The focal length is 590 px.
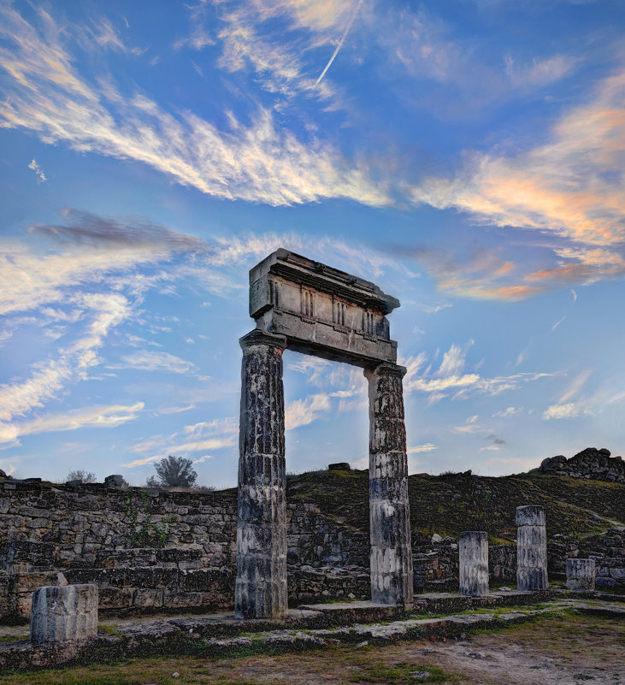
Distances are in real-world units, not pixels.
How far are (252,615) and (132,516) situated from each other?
7.83 m

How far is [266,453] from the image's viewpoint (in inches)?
412

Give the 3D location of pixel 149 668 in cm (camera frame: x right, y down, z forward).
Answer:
(-193, 385, 697)

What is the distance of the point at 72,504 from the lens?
15.4 metres

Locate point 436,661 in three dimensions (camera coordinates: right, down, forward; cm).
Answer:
(167, 431, 796)

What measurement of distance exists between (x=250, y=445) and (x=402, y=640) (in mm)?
4025

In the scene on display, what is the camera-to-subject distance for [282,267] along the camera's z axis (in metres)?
11.6

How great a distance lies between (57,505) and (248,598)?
770cm

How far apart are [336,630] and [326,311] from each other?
19.9ft

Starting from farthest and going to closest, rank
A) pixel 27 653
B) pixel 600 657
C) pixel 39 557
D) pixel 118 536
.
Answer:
pixel 118 536
pixel 39 557
pixel 600 657
pixel 27 653

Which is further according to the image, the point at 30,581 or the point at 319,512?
the point at 319,512

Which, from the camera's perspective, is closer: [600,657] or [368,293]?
[600,657]

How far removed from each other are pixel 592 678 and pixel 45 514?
42.0 feet

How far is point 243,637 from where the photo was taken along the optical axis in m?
8.44

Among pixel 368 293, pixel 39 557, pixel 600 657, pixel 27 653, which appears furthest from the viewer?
pixel 368 293

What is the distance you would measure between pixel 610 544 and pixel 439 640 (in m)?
12.6

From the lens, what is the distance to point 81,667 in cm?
689

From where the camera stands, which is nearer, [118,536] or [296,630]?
[296,630]

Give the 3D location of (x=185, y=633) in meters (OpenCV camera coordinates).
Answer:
(-1.78, 4.08, 8.27)

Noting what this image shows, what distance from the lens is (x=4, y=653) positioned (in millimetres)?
6637

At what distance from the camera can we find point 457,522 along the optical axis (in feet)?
71.7

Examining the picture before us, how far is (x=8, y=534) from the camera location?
14.3 metres

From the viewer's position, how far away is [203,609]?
11.2 meters
